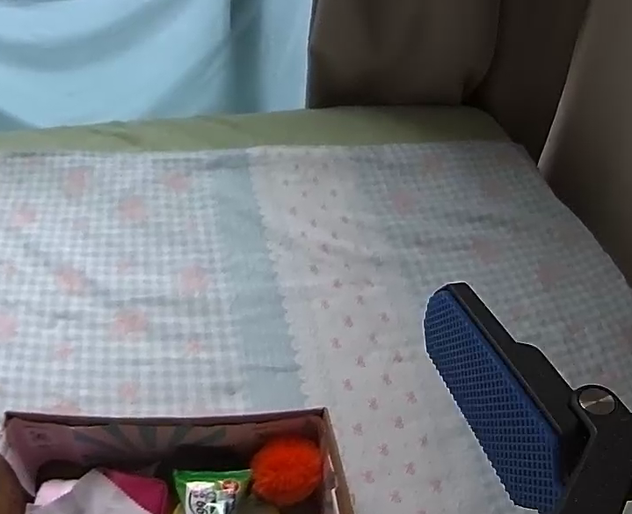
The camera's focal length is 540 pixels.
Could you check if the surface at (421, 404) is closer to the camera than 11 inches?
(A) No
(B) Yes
(A)
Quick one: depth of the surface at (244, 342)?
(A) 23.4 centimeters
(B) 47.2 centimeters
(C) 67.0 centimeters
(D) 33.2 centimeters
(C)
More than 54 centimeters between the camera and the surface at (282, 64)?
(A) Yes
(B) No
(A)
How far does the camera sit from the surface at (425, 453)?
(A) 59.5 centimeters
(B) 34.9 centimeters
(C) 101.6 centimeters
(A)
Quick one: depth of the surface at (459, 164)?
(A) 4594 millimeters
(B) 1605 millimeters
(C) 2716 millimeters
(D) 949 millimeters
(D)
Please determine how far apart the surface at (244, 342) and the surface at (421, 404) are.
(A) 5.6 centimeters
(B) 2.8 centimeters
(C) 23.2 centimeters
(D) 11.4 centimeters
(C)
